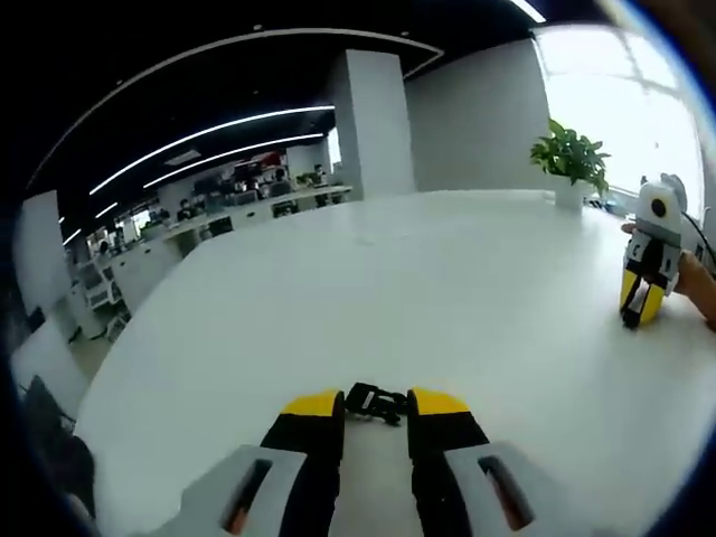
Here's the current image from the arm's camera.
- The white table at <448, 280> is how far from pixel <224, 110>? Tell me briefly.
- Around 183.5 inches.
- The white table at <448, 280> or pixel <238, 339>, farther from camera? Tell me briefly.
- The white table at <448, 280> sits farther back.
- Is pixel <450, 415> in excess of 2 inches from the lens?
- Yep.
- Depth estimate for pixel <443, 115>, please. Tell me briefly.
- Looks like 98.8 inches.
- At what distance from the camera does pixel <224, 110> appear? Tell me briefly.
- Its depth is about 106.1 inches.
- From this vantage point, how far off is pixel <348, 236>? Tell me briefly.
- It's roughly 17.1 inches from the lens.
